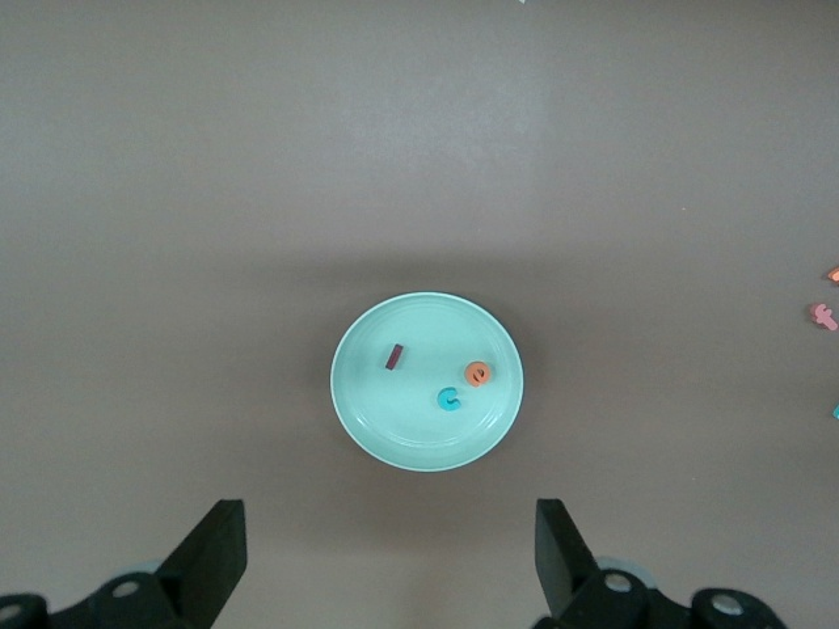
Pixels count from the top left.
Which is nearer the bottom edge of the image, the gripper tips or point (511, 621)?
point (511, 621)
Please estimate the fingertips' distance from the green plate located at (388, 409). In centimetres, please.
39.0
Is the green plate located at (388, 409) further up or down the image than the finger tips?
up
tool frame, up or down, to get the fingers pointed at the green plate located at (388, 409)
down
